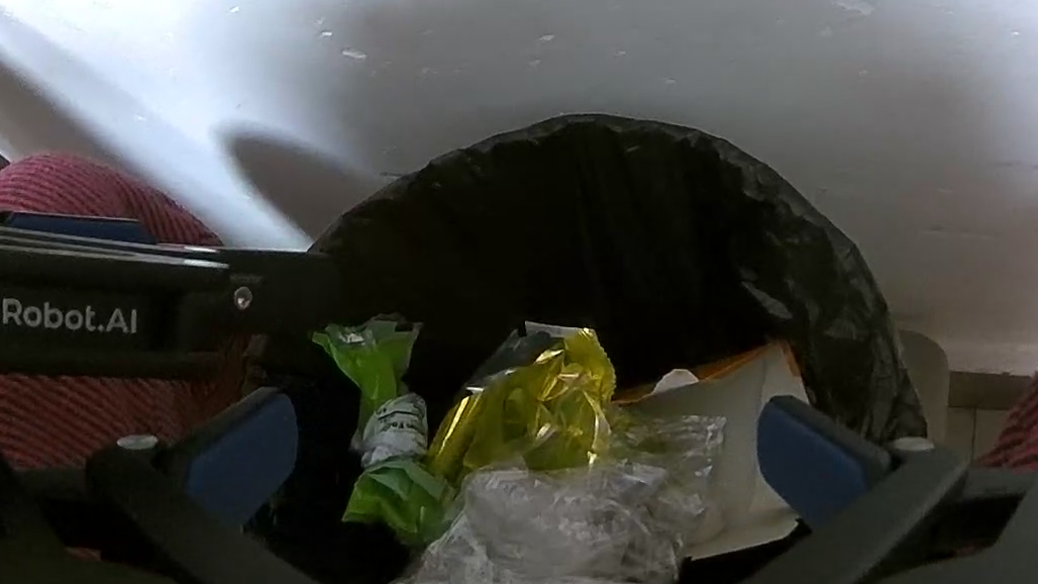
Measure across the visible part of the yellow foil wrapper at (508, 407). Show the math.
Physical size ~ 8.3 cm
Edges: (446, 417), (613, 391)
Size in the image = sqrt((613 - 446)**2 + (417 - 391)**2) = 169 px
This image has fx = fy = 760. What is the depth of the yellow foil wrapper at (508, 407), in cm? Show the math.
Distance = focal length * physical size / size in the image = 760 * 8.3 / 169 = 37.3 cm
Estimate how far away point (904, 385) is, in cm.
24.6
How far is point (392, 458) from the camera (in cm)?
32.8
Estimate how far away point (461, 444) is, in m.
0.348
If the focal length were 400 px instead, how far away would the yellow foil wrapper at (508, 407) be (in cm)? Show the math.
Distance = focal length * physical size / size in the image = 400 * 8.3 / 169 = 19.6 cm
